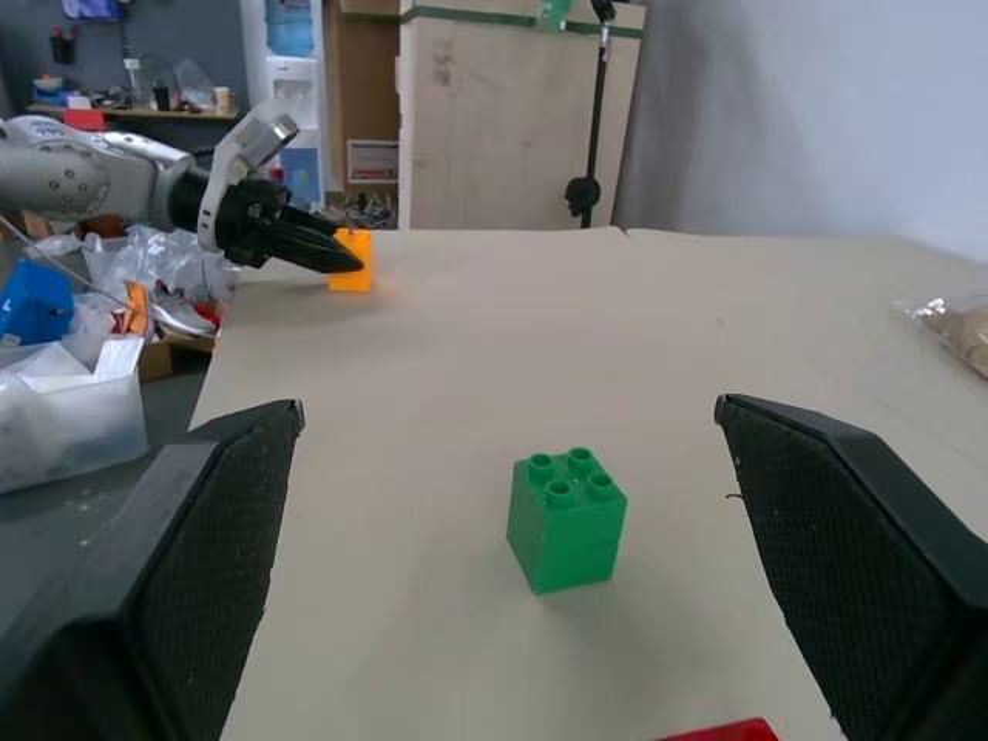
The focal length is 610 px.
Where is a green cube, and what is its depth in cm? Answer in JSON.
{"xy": [567, 521], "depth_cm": 20.7}
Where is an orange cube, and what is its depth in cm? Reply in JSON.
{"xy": [360, 244], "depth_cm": 47.1}
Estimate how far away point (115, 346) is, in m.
1.305
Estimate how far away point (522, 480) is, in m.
0.221
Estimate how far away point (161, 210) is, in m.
0.444
